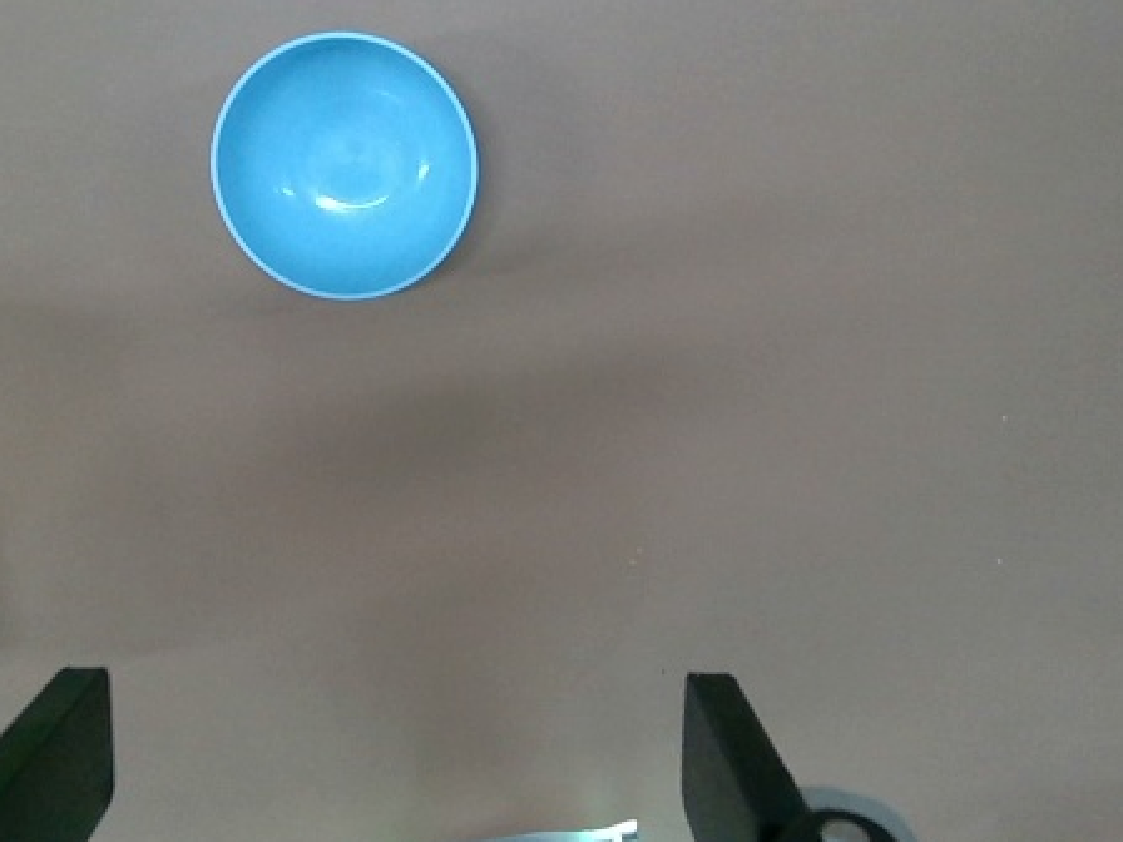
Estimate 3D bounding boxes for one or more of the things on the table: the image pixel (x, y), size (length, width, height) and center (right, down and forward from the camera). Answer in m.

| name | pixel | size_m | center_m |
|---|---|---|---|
| blue bowl | [344, 166] | [0.131, 0.131, 0.044] | [-0.112, -0.135, 0.497] |

